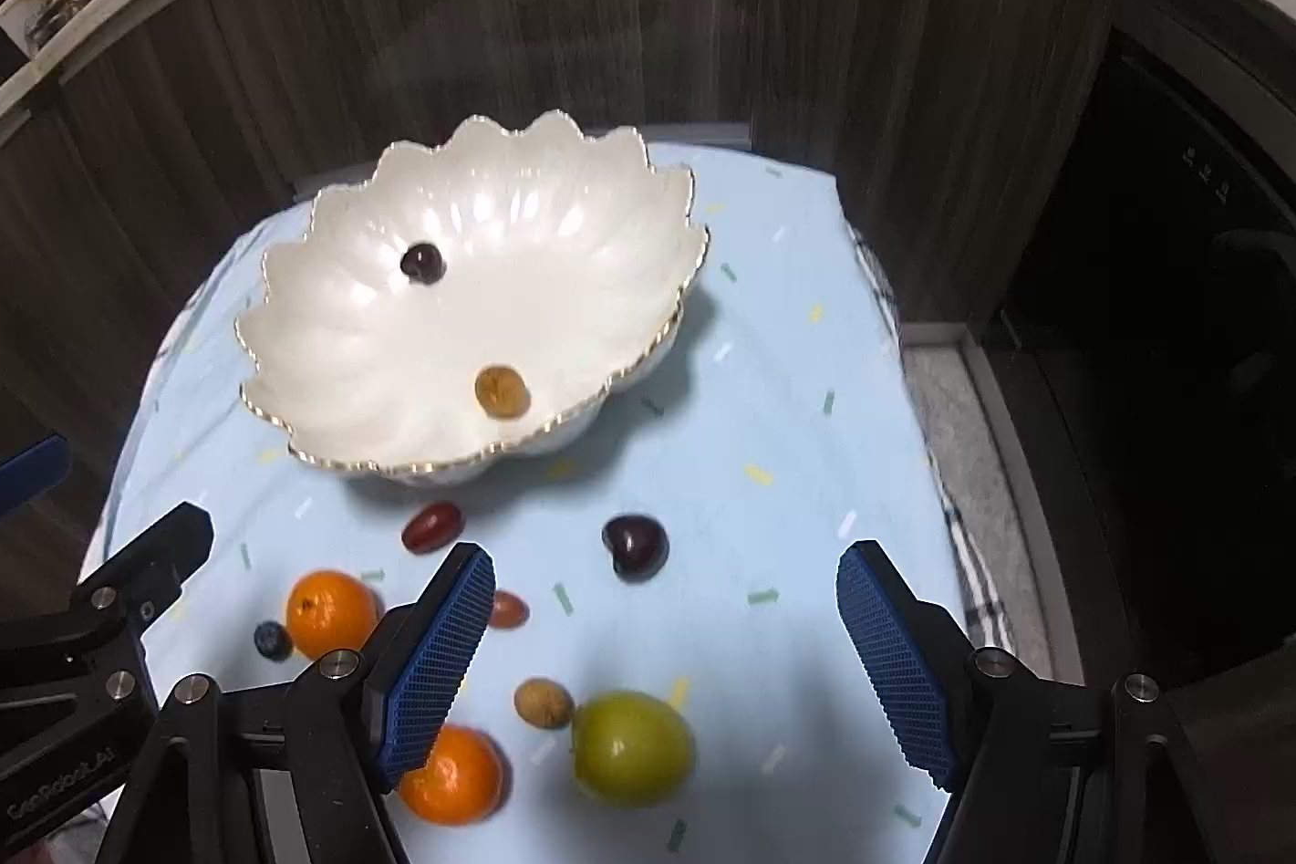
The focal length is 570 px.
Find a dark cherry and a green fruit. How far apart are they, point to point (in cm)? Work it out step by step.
Dark cherry: pixel (634, 537), depth ≈ 23.9 cm
Green fruit: pixel (634, 748), depth ≈ 17.0 cm
Difference across the image ≈ 6.2 cm
Depth difference = 23.9 - 17.0 = 6.9 cm
Straight-line distance = √(difference across the image² + depth difference²) = √(6.2² + 6.9²) = 9.3 cm
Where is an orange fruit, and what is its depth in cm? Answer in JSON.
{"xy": [461, 781], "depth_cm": 16.9}
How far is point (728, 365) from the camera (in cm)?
31.4
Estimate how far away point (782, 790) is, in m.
0.19
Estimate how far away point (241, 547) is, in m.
0.25
